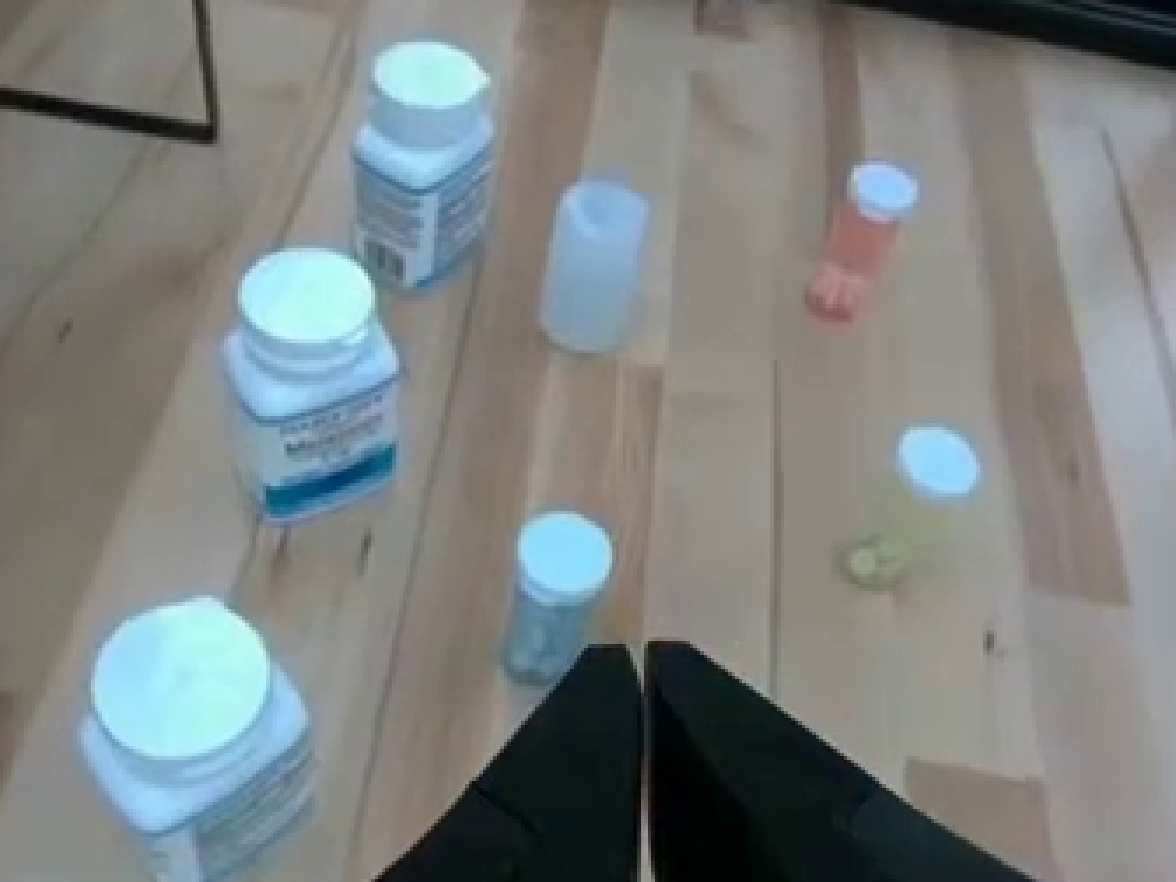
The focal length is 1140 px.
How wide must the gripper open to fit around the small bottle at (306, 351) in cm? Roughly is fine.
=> about 5 centimeters
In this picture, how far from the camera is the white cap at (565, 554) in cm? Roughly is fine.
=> about 31 centimeters
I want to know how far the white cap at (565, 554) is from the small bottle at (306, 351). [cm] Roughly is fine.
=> about 9 centimeters
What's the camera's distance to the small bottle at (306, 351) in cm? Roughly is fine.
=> about 32 centimeters
